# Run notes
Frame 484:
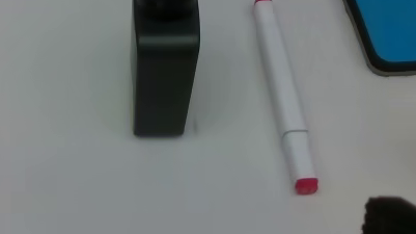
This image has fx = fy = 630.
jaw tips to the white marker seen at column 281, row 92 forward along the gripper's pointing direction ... 27.9 centimetres
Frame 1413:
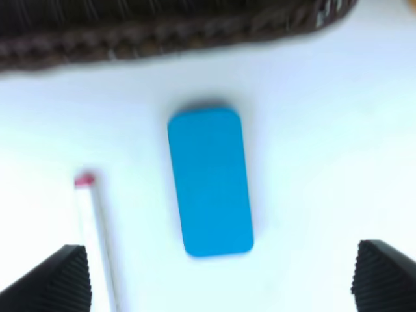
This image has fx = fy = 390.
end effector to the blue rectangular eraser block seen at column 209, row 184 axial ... 13.4 centimetres
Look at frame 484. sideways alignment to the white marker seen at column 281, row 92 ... right: 10.0 centimetres
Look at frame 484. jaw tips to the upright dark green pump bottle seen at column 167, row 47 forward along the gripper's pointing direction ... 20.7 centimetres
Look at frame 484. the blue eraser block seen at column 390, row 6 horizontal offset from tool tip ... right: 18.9 centimetres
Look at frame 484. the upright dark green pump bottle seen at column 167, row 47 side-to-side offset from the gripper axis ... right: 1.8 centimetres
